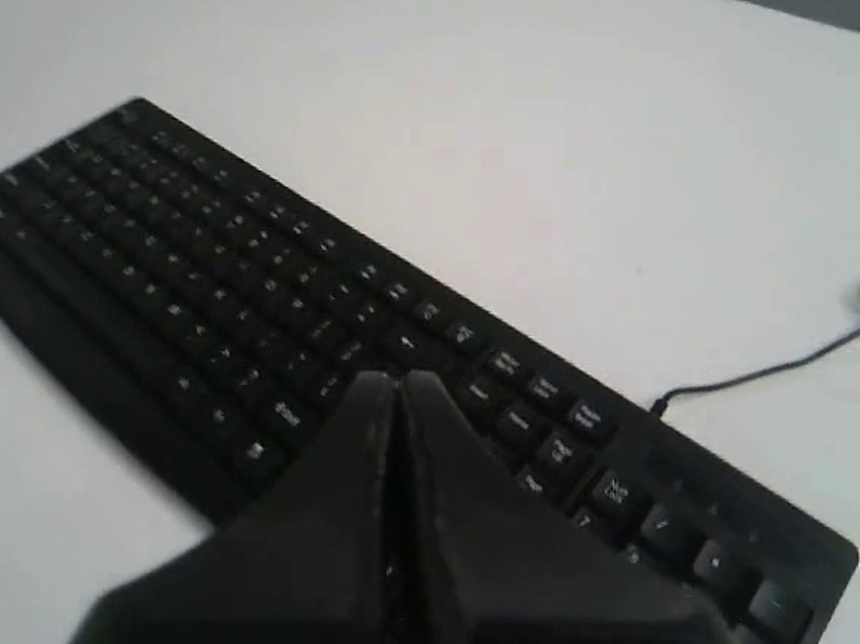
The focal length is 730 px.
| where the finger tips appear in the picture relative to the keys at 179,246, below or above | Below |
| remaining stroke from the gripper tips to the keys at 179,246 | 24.4 cm |
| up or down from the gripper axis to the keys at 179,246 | Down |
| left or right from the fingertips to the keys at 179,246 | Left |
